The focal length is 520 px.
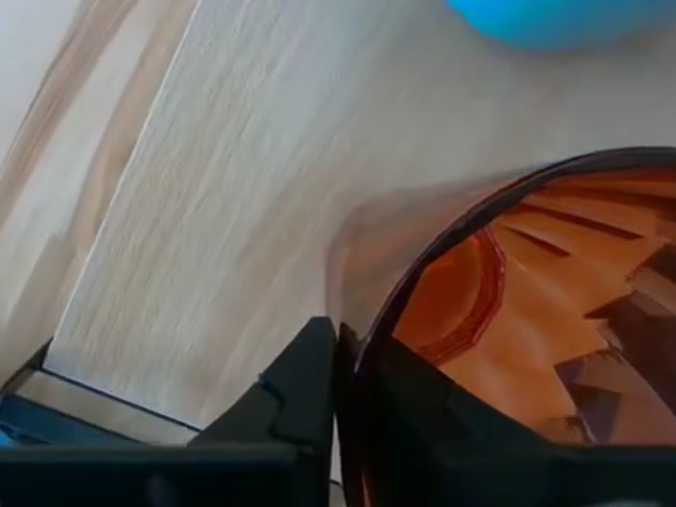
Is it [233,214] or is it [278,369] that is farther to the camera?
[233,214]

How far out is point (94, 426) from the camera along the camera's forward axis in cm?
36.3

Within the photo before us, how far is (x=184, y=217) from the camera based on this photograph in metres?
0.224

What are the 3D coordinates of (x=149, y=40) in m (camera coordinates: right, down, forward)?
(-0.127, -0.142, 0.334)

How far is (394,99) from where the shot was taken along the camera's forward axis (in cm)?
23.3

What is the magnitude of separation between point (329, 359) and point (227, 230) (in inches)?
6.06

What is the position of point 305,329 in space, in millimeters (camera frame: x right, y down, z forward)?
(-7, 15, 101)

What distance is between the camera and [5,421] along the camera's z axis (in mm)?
336

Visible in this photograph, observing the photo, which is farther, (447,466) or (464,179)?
(464,179)

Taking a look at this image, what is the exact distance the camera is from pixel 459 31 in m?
0.234

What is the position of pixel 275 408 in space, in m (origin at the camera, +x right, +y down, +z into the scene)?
(-0.008, 0.020, 0.067)

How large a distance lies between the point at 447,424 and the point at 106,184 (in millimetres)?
338

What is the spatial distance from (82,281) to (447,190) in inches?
6.74

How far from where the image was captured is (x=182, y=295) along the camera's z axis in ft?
0.752

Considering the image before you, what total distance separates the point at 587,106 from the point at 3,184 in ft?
1.157

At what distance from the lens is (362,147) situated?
0.766 feet

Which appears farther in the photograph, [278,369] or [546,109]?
[546,109]

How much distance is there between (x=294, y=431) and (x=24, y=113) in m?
0.351

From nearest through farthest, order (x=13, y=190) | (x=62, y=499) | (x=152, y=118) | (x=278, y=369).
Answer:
(x=62, y=499)
(x=278, y=369)
(x=152, y=118)
(x=13, y=190)

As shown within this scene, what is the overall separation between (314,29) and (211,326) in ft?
0.455

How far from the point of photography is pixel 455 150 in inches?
9.59

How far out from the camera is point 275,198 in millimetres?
230

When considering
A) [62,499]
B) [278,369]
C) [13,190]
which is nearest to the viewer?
[62,499]
